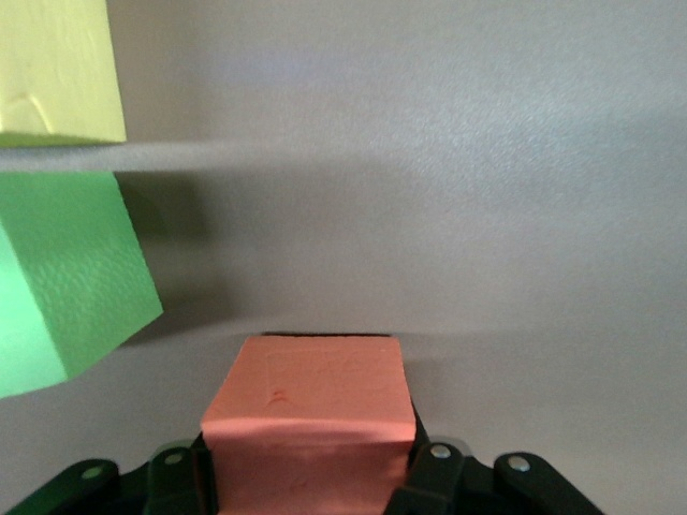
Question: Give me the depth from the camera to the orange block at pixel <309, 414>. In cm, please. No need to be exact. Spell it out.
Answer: Twelve centimetres.

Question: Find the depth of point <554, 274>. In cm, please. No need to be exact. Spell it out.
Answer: Seventeen centimetres.

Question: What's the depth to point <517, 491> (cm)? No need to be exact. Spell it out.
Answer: Ten centimetres.

